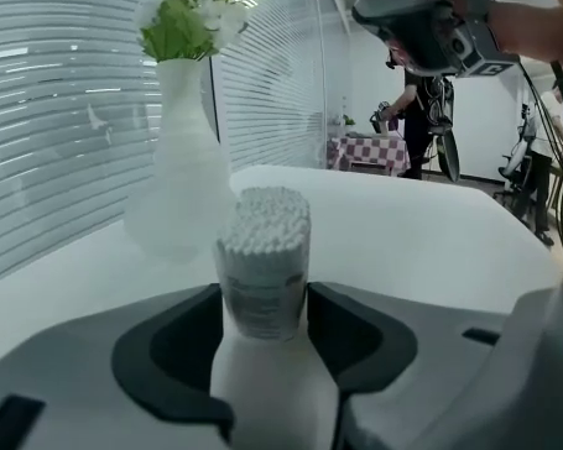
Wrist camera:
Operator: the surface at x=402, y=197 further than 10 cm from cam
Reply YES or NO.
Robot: YES
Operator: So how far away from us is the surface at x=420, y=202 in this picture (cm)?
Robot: 29
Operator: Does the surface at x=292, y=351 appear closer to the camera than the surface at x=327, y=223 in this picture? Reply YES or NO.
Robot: YES
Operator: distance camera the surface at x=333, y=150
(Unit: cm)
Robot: 153
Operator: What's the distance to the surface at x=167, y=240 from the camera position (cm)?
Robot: 20
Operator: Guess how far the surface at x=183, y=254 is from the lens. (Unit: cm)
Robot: 18
